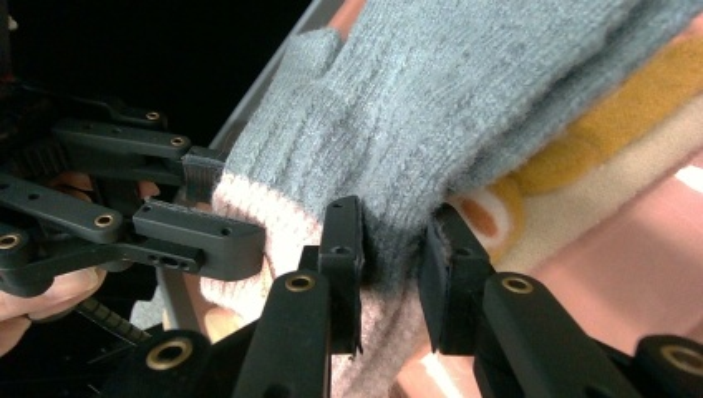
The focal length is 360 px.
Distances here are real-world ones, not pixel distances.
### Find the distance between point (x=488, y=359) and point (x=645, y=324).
roughly 4 in

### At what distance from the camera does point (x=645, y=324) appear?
Roughly 5 in from the viewpoint.

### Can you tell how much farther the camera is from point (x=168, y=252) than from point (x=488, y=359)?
Depth difference is 2 in.

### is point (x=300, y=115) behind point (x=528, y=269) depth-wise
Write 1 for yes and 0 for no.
0

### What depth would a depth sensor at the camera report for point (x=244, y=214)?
Close to 5 in.

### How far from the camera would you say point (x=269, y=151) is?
5 in, roughly.

